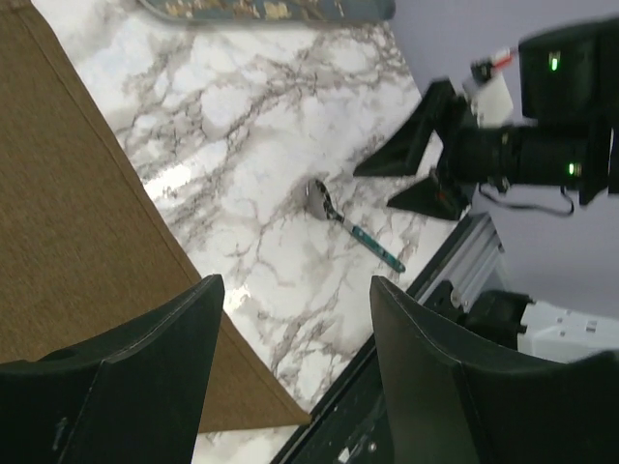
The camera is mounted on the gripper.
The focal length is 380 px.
Give the 3D distance separating the spot at pixel x=74, y=15 and the napkin at x=68, y=221. A rough figure will do.
=> 0.18 m
what is distance between the spot at pixel x=199, y=362 and the spot at pixel x=450, y=441
A rough figure will do.
=> 0.08 m
What is the distance between the camera and the spot at pixel x=450, y=441? A rough figure will do.
=> 0.07 m
For my depth test, please say which of the napkin at x=68, y=221 and the spot at pixel x=269, y=112 is the farther object.
=> the spot at pixel x=269, y=112
need distance the spot at pixel x=244, y=160 to the spot at pixel x=172, y=275
A rough figure will do.
=> 0.15 m
How far is the spot at pixel x=244, y=160 beyond the spot at pixel x=199, y=362 as seen from the camera? A rough figure will do.
=> 0.30 m
How far would I have to move to get from the spot at pixel x=424, y=284 to the spot at pixel x=269, y=112 in a straight line? A rough figure will do.
=> 0.34 m
Range to the spot at pixel x=424, y=284? A rough figure will do.
=> 0.58 m
